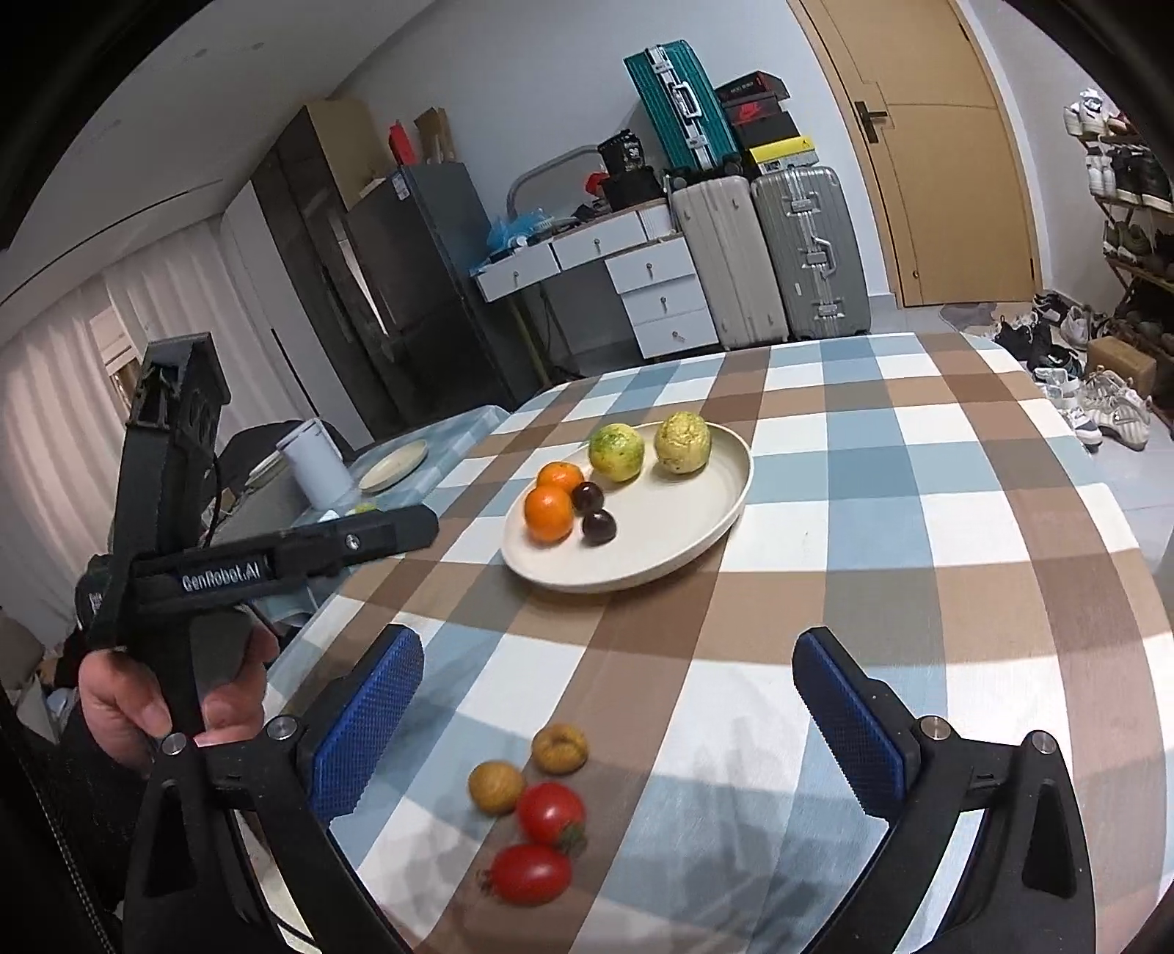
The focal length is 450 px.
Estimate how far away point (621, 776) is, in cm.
18.7
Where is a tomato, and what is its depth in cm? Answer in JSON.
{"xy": [552, 816], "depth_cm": 15.7}
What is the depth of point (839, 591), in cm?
22.6
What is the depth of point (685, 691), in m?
0.215
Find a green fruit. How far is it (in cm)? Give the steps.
Pixel: (617, 448)
Edge pixels: (616, 423), (616, 481)
Apparent span = 481 - 423 = 58 px
Real span ~ 4.9 cm
Distance from the camera = focal length * real span / apparent span = 450 * 4.9 / 58 = 38.0 cm
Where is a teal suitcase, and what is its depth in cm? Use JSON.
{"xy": [690, 147], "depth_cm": 132.9}
